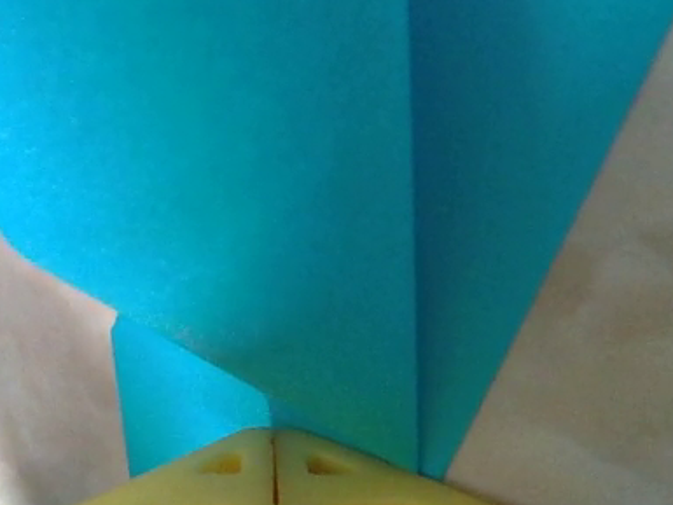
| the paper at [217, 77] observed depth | 2 in |
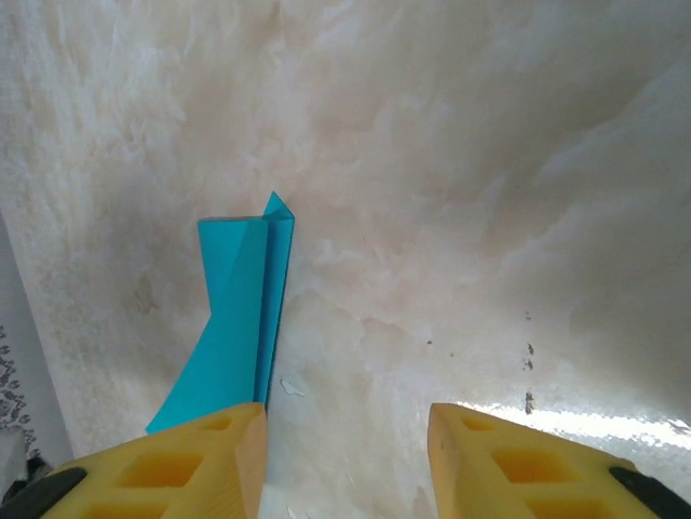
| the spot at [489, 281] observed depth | 5 in |
